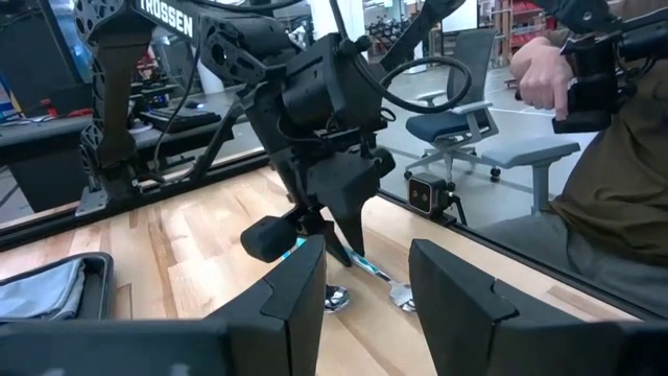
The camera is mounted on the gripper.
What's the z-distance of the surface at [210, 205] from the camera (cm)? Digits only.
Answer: 60.6
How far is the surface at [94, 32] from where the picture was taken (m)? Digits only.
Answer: 0.402
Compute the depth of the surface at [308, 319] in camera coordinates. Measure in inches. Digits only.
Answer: 3.0
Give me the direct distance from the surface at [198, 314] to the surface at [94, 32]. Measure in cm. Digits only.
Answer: 35.6
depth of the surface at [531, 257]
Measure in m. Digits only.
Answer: 0.350
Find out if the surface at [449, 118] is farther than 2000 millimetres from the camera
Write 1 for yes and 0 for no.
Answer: 1
